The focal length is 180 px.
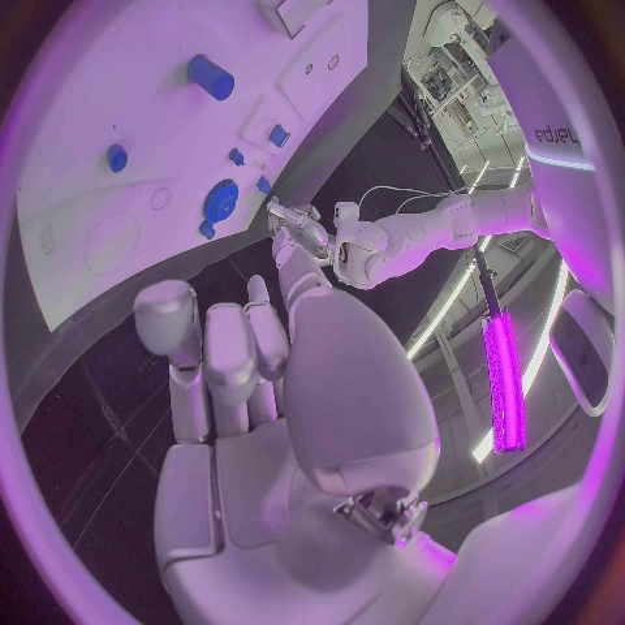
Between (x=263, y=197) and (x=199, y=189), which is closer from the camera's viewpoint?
(x=199, y=189)

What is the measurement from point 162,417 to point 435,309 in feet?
10.40

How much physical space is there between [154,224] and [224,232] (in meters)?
0.18

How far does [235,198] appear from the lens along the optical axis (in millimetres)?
233

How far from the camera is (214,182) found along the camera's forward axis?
192 mm

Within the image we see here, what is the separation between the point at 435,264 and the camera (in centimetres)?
108.9

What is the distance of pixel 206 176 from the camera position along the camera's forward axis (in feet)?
0.56

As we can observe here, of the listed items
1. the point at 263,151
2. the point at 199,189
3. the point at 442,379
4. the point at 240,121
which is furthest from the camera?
the point at 442,379

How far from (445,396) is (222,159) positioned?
317.7cm

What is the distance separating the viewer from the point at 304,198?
619 mm

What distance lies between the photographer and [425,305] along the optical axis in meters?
1.16

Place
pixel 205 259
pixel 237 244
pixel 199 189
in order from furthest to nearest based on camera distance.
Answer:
pixel 237 244 → pixel 205 259 → pixel 199 189

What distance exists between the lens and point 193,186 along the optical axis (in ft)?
0.54

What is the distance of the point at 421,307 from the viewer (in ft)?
3.82

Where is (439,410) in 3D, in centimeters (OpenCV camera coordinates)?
(209.9, 124.8, 213.7)

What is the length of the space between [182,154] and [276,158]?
202 mm

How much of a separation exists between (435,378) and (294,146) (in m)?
3.05

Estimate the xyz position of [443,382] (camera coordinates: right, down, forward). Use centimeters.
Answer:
(209.6, 85.9, 212.9)

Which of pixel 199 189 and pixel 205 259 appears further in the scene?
pixel 205 259

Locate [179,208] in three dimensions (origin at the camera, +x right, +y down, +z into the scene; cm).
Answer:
(-15.5, -10.1, 16.7)

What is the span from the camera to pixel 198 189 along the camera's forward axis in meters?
0.17

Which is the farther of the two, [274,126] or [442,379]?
[442,379]
